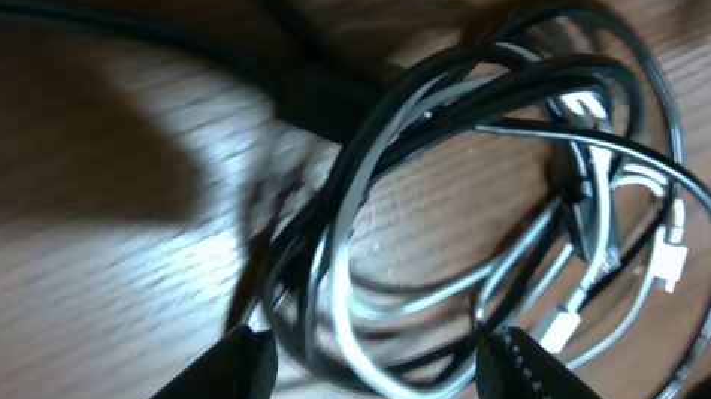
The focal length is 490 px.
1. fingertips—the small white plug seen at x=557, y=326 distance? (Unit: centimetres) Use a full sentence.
The fingertips are 11.0cm from the small white plug seen at x=557, y=326.
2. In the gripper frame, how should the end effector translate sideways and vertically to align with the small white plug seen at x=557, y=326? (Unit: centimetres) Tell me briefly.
Move the gripper 6.7cm right and 5.5cm down.
